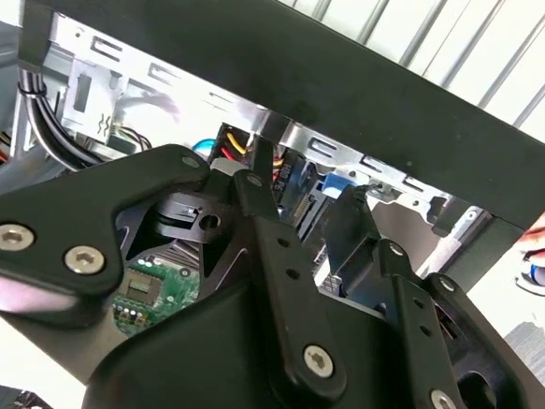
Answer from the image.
What's the range from the camera to the point at column 188, row 126? 32.7 cm
What depth does the camera see the point at column 87, row 188 at? 8.2 cm
Estimate depth: the point at column 250, row 301. 7.7 cm
